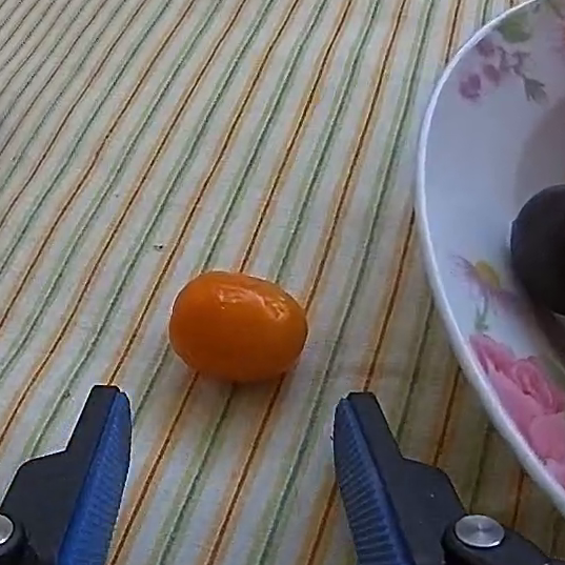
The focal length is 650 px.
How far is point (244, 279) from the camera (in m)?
0.136
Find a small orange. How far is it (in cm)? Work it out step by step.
Location: (238, 324)
Edges: (172, 309), (303, 348)
Size in pixels = sqrt((303 - 172)**2 + (348 - 309)**2) = 137 px
Actual size ~ 2.9 cm
Distance from the camera = focal length * actual size / size in pixels = 650 * 2.9 / 137 = 13.8 cm
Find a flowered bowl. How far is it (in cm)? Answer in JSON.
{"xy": [464, 127], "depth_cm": 13.8}
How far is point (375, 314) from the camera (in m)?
0.146
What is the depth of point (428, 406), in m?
0.131
